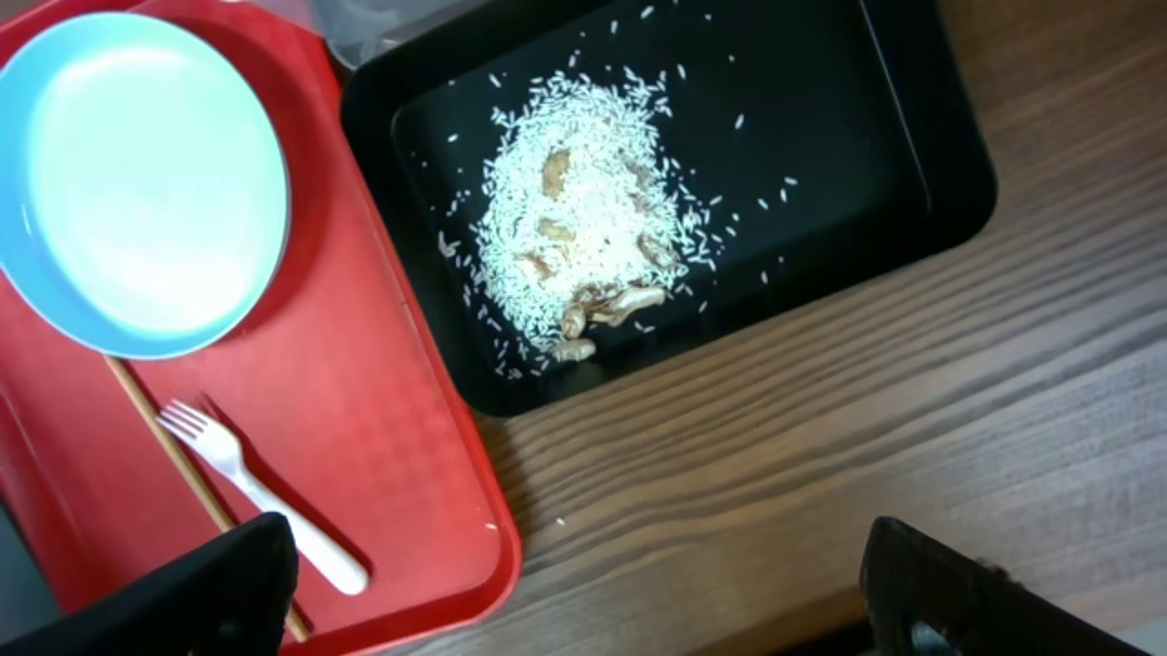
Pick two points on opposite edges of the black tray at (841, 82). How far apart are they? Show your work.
Physical size ≈ 27.3 cm
Edge pixels: (398, 251), (945, 36)
Size in pixels = √((945 - 398)² + (251 - 36)²) = 588 px
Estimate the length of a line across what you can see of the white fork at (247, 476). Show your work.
Physical size ≈ 16.2 cm
Edge pixels: (170, 405), (365, 586)
Size in pixels = √((365 - 170)² + (586 - 405)²) = 266 px
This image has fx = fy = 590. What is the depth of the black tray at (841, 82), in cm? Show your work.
Distance from the camera = focal length · physical size / size in pixels = 590 · 27.3 / 588 = 27.4 cm
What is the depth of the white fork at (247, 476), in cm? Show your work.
Distance from the camera = focal length · physical size / size in pixels = 590 · 16.2 / 266 = 35.9 cm
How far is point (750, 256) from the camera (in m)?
0.311
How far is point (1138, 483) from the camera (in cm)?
31.0
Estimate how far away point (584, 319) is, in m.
0.320
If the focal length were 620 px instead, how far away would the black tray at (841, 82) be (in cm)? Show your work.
Distance from the camera = focal length · physical size / size in pixels = 620 · 27.3 / 588 = 28.8 cm
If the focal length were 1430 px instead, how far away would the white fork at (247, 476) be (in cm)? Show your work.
Distance from the camera = focal length · physical size / size in pixels = 1430 · 16.2 / 266 = 87.1 cm
